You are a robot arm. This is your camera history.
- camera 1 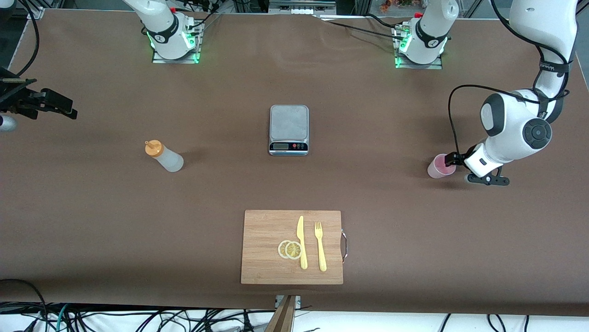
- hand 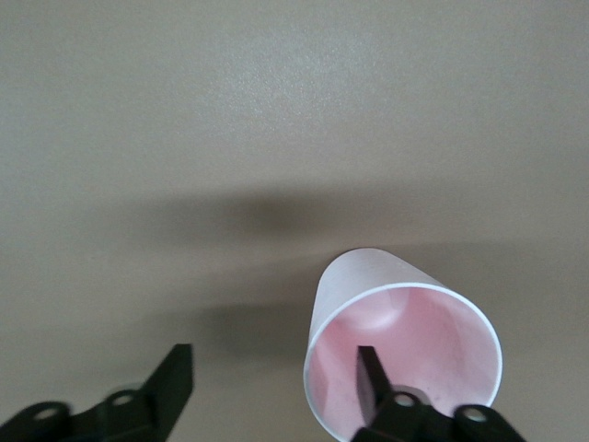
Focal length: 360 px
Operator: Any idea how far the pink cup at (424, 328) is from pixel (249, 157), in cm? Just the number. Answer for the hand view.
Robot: 13.2
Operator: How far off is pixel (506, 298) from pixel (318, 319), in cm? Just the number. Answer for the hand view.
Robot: 14.0
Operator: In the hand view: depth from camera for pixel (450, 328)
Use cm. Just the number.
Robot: 16.9
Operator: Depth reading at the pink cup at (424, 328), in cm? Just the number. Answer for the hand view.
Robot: 19.0
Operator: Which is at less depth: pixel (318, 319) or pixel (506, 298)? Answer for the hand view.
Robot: pixel (318, 319)
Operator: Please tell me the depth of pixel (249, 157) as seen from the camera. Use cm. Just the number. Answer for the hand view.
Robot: 19.7
